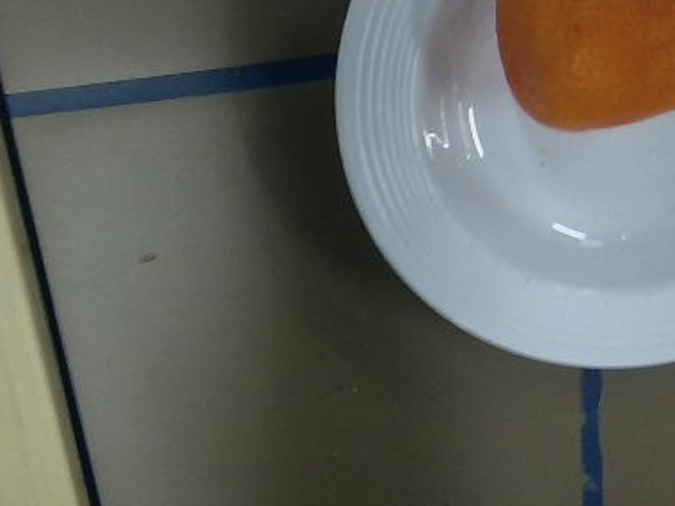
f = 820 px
**Question:** Please tell me the depth of point (2,325) as seen from the camera. (Unit: millimetres)
**Answer:** Looks like 348 millimetres.

**Question:** how far point (2,325) from point (306,82)
(Unit: millimetres)
**Answer:** About 167 millimetres.

**Question:** How far is point (412,52) to point (277,80), in millimetres?
**Answer:** Approximately 58 millimetres.

**Question:** how far past point (412,52) is point (247,242), depth-wise
(Unit: millimetres)
**Answer:** It's 49 millimetres deeper.

**Question:** At what distance from the camera does point (306,82) appear, in millimetres?
**Answer:** The camera is 331 millimetres from point (306,82).

**Question:** i need the depth for point (277,80)
(Unit: millimetres)
**Answer:** Point (277,80) sits about 330 millimetres away.

